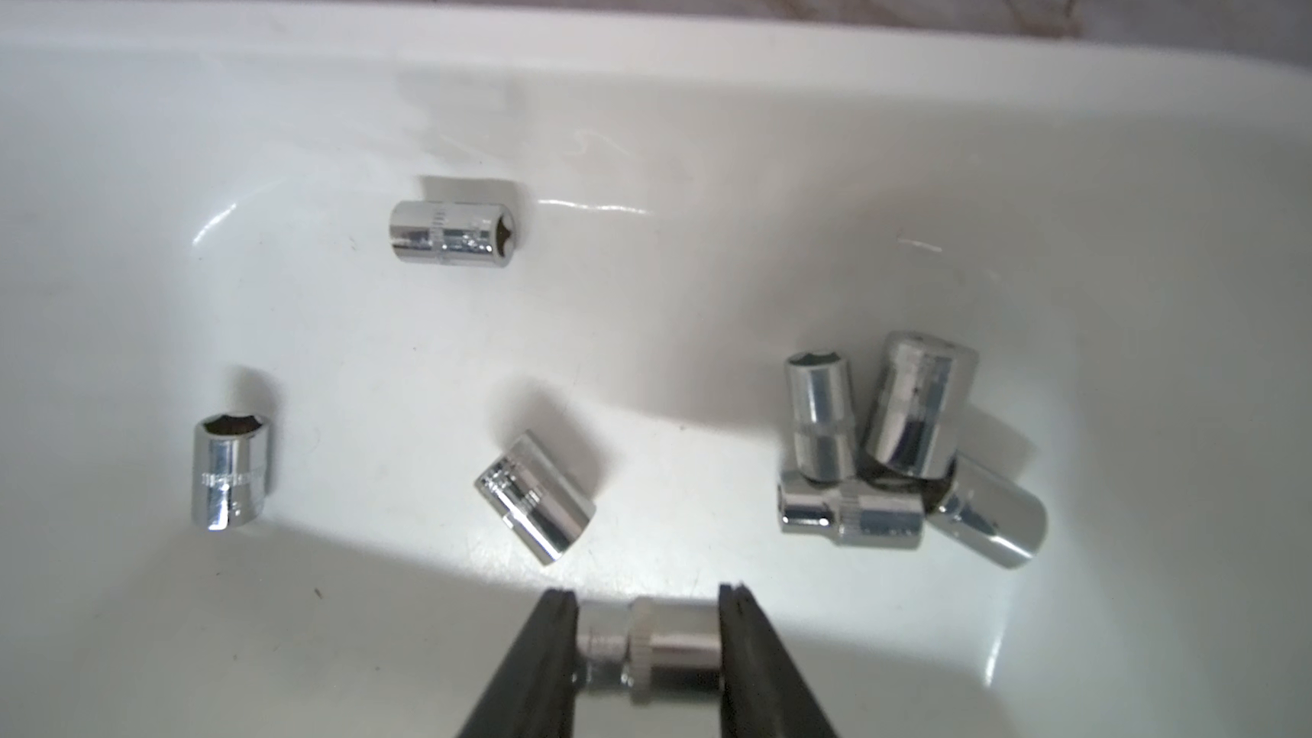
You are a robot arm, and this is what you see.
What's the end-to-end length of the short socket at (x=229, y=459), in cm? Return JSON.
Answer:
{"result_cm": 2.9}
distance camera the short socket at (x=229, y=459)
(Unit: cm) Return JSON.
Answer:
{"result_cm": 13.6}
